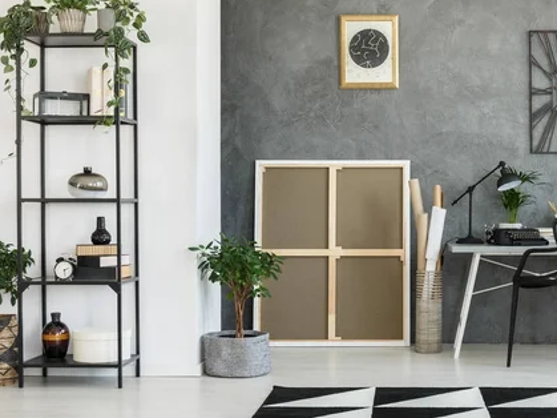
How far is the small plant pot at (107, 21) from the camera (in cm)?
480.9
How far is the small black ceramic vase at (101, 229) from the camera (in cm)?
494.1
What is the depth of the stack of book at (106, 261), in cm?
488.3
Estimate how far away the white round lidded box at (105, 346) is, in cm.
487.9
